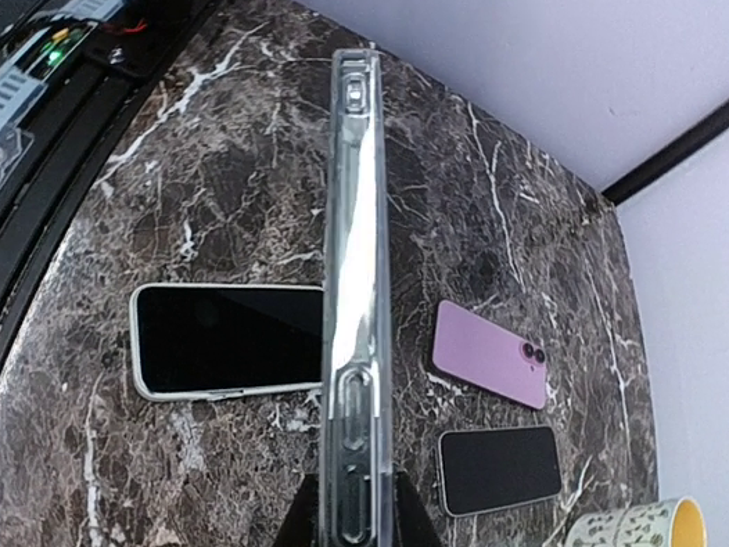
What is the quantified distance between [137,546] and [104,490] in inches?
1.49

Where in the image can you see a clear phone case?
[352, 263]

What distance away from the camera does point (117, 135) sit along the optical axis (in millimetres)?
326

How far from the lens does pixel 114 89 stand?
0.340 metres

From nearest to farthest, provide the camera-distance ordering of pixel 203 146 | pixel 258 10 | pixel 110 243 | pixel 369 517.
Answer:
pixel 369 517 → pixel 110 243 → pixel 203 146 → pixel 258 10

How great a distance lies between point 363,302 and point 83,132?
0.339 meters

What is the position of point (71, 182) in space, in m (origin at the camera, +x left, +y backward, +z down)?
(0.214, -0.297, -0.065)

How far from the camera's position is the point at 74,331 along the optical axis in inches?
10.08

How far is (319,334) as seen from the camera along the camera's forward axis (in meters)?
0.340

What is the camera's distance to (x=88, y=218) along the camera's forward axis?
289 millimetres

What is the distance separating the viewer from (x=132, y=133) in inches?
13.15

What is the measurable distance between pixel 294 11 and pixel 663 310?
0.680 metres

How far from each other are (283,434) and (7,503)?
183 millimetres

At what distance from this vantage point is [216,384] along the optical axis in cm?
28.2

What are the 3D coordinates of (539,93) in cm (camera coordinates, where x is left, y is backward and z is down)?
(-27.0, -65.7, -27.3)

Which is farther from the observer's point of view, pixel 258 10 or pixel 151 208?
pixel 258 10

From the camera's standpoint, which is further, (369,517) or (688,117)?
(688,117)

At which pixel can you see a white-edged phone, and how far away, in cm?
[229,341], 30.0 cm

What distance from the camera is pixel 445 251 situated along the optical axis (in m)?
0.464
